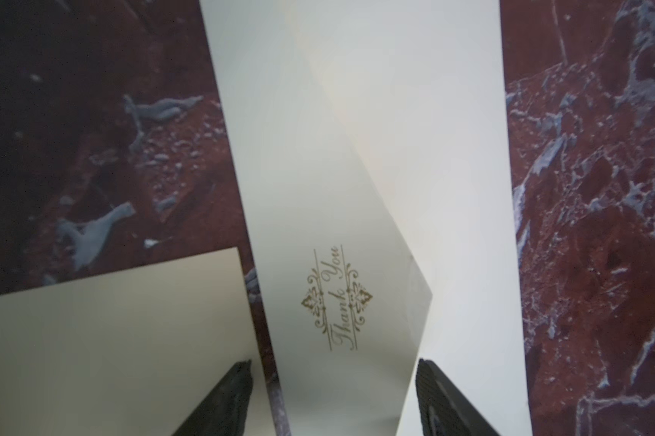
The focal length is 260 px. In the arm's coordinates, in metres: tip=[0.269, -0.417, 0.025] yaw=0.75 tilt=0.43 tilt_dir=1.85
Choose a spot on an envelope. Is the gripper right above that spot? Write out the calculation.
Envelope: at (324, 178)
Going straight down, the gripper lands at: (329, 361)
Error right in the picture ≈ -0.001 m
Error up in the picture ≈ 0.068 m
Picture right, in the arm's axes = (cos(yaw), sin(yaw)) = (cos(0.75), sin(0.75)) = (0.732, 0.682)
Picture up, in the arm's axes = (-sin(yaw), cos(yaw)) = (-0.682, 0.732)
Move = error right × picture right + error up × picture up = -0.001 × (0.732, 0.682) + 0.068 × (-0.682, 0.732) = (-0.047, 0.049) m
Target = tip + move = (0.269, -0.417) + (-0.047, 0.049) = (0.222, -0.368) m
Length of the move = √((-0.047)² + 0.049²) = 0.068 m
Lined up (within 0.02 m)? 0.068 ≥ 0.02, so no
